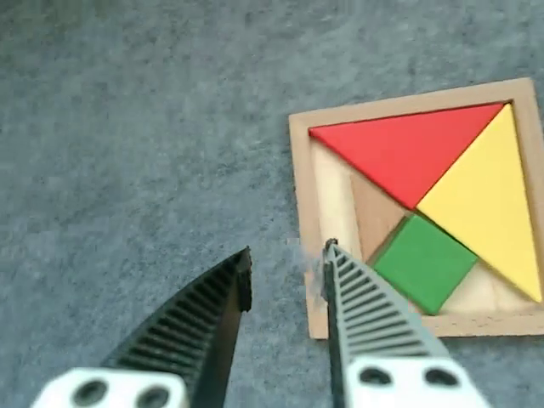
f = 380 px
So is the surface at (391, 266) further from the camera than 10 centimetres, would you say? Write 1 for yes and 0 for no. 1
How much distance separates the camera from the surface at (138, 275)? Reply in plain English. That's 22.8 centimetres.
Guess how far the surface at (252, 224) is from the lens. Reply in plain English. Estimated at 21.5 centimetres.
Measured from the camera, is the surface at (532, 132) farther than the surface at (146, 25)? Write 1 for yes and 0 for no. 0
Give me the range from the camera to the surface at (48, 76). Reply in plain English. Maybe 26.4 centimetres.
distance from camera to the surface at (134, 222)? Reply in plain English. The surface at (134, 222) sits about 23.3 centimetres away.
